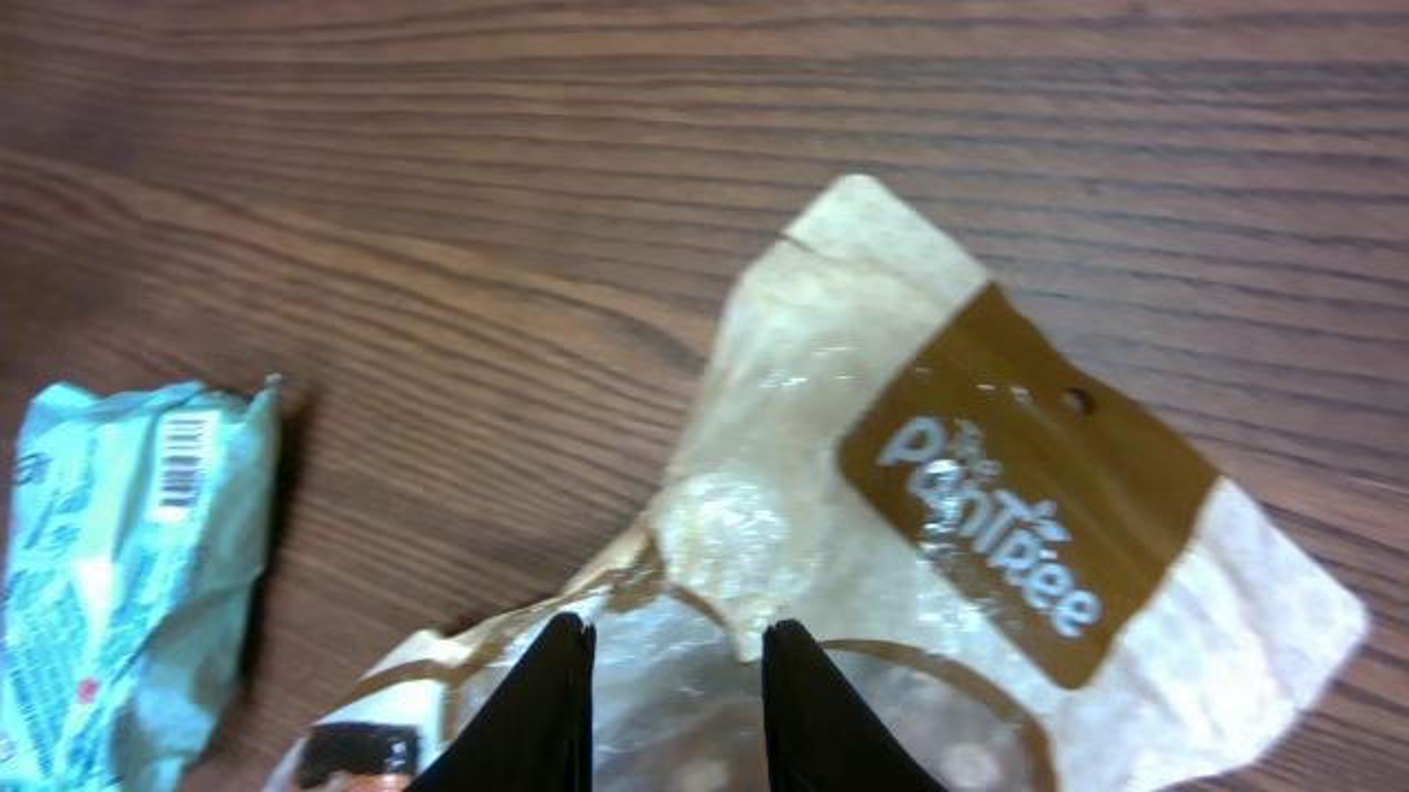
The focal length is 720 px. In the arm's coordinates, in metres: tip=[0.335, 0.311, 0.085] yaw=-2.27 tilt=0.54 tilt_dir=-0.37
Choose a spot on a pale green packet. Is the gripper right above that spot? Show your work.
Pale green packet: at (144, 465)
Going straight down, the gripper lands at: (757, 568)
Gap right in the image ≈ -0.161 m
Gap up in the image ≈ 0.022 m
Image right, in the arm's axes = (cos(yaw), sin(yaw)) = (cos(-2.27), sin(-2.27)) = (-0.644, -0.765)
Image up, in the arm's axes = (-sin(yaw), cos(yaw)) = (0.765, -0.644)
Move = gap right * image right + gap up * image up = -0.161 * (-0.644, -0.765) + 0.022 * (0.765, -0.644) = (0.121, 0.109) m
Goal = tip + move = (0.335, 0.311) + (0.121, 0.109) = (0.456, 0.420) m
Distance to move = sqrt(0.121^2 + 0.109^2) = 0.163 m
Lined up (within 0.02 m)? 0.163 >= 0.02, so no
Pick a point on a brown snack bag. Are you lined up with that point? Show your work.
Brown snack bag: at (927, 498)
Going straight down, the gripper lands at: (757, 568)
Gap right in the image ≈ 0.036 m
Gap up in the image ≈ 0.017 m
Image right, in the arm's axes = (cos(yaw), sin(yaw)) = (cos(-2.27), sin(-2.27)) = (-0.644, -0.765)
Image up, in the arm's axes = (-sin(yaw), cos(yaw)) = (0.765, -0.644)
Move = gap right * image right + gap up * image up = 0.036 * (-0.644, -0.765) + 0.017 * (0.765, -0.644) = (-0.010, -0.038) m
Goal = tip + move = (0.335, 0.311) + (-0.010, -0.038) = (0.325, 0.273) m
Distance to move = sqrt((-0.010)^2 + (-0.038)^2) = 0.039 m
Lined up (within 0.02 m)? 0.039 >= 0.02, so no
